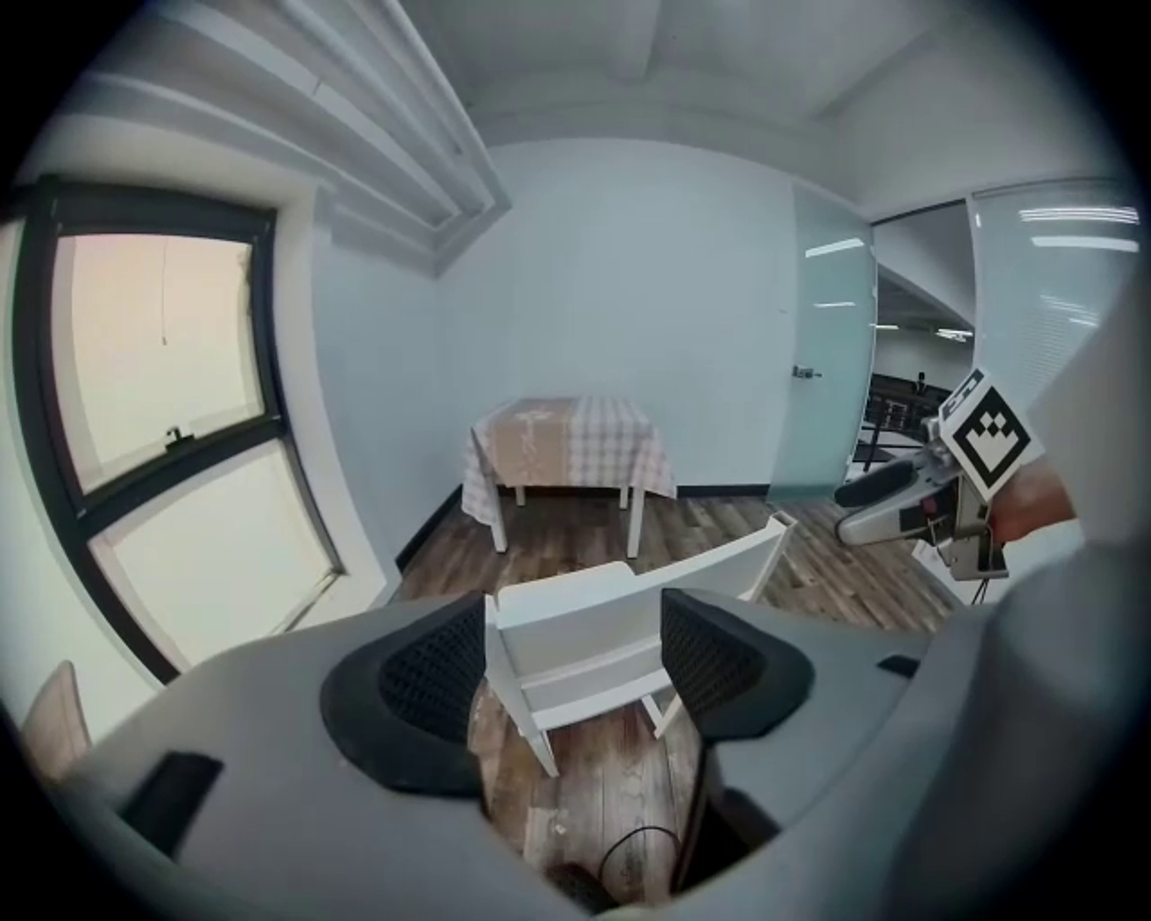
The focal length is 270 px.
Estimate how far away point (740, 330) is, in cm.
156.3
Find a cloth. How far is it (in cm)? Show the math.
Position in the image: (585, 439)
Edges: (466, 468), (660, 439)
Apparent span = √((660 − 466)² + (468 − 439)²) = 196 px
True span ≈ 86.6 cm
Distance = focal length × true span / apparent span = 270 × 86.6 / 196 = 119.3 cm
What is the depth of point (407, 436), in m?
1.331
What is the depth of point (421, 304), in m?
1.369
